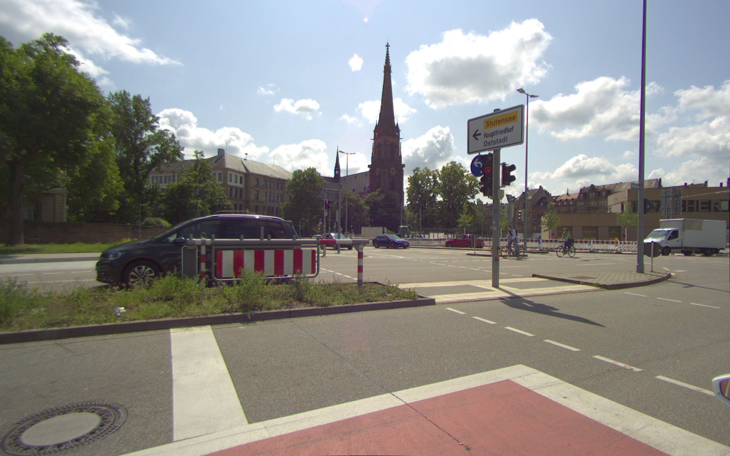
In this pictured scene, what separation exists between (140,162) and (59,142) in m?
45.8

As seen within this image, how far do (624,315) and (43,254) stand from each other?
1926cm

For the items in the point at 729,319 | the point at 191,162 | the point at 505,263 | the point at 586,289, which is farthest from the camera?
the point at 191,162

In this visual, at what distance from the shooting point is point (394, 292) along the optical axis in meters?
7.76

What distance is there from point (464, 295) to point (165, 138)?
63.8m

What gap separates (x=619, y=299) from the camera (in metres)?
8.37

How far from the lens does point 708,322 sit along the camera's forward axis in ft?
21.1

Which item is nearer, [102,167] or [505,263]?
[505,263]

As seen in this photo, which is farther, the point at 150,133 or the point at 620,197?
the point at 150,133

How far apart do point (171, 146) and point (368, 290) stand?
204 ft

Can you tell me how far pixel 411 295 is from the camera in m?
7.42

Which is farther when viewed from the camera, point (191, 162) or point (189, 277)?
point (191, 162)

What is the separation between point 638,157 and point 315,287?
13700 mm

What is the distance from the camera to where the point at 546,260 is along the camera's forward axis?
18.0m

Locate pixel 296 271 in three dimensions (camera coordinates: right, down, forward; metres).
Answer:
(-1.55, 0.85, 8.13)

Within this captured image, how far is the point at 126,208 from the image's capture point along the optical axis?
7271cm

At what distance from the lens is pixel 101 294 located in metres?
6.26

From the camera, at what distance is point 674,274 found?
13710 millimetres

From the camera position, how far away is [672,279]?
39.4 feet

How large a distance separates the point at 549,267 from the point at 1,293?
15.4 meters

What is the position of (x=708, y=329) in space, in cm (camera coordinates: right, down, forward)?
(548, 152, 601)

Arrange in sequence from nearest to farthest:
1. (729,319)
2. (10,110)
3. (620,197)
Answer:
(729,319) → (10,110) → (620,197)

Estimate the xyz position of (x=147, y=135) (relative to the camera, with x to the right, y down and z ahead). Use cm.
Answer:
(-3342, -1388, 5674)
